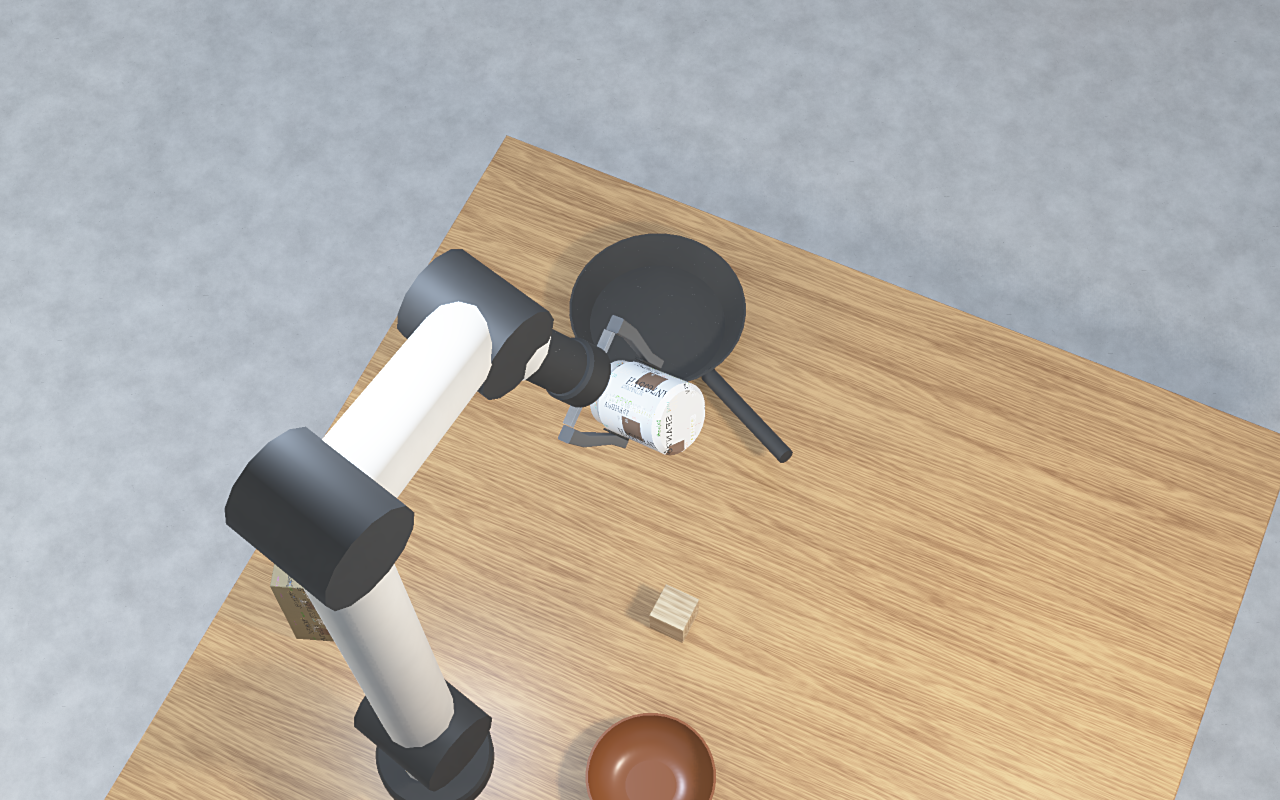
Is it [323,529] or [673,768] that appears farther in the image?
[673,768]

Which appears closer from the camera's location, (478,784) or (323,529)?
(323,529)

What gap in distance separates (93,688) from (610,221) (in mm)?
1214

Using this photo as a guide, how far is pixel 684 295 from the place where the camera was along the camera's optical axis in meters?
2.56

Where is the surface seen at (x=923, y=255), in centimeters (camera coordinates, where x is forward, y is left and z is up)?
(343.3, -52.6, 26.8)

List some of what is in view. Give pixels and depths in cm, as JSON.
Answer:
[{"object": "jar", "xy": [651, 407], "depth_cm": 204.2}]

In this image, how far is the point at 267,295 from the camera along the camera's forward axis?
3406 mm

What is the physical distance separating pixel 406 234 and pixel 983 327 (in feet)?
4.31

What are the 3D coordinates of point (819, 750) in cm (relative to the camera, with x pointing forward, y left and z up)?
(226.7, -22.0, -43.0)

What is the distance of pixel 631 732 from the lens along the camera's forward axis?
2.26 meters

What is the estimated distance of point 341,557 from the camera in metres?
1.50

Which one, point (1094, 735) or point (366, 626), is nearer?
point (366, 626)

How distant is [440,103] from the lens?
11.816 ft

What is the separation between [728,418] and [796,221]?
42.15 inches

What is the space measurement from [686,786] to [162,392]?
148.9 cm

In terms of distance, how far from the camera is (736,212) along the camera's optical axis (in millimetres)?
3480

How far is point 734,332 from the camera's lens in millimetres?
2502

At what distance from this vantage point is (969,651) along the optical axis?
2324 millimetres
